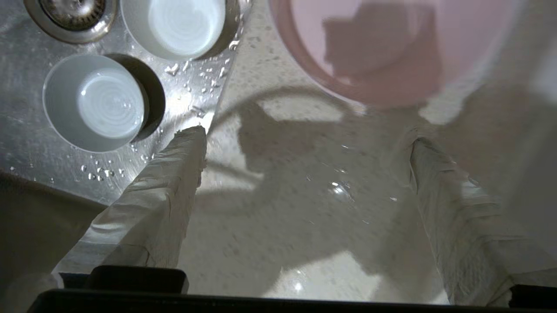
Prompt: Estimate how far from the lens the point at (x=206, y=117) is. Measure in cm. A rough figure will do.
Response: 40

